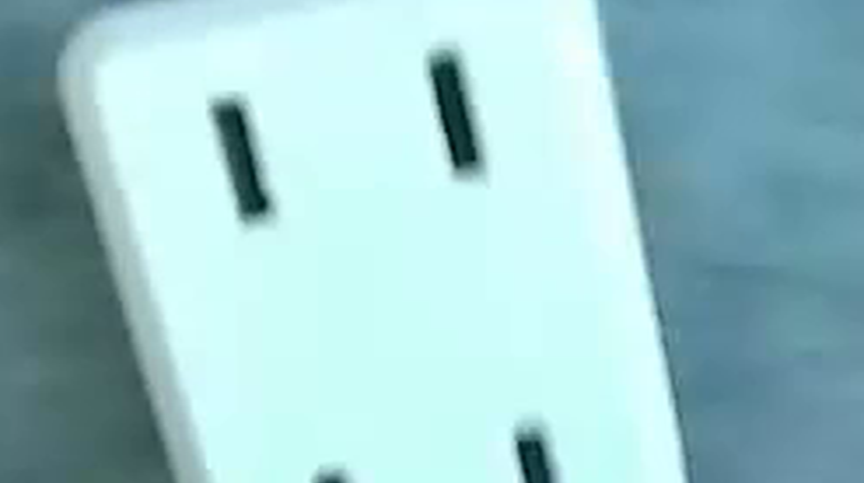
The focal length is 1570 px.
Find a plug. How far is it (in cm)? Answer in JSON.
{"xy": [351, 162], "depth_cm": 9.4}
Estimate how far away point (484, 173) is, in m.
0.10
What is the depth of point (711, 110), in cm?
10.6
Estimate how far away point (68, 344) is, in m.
0.11
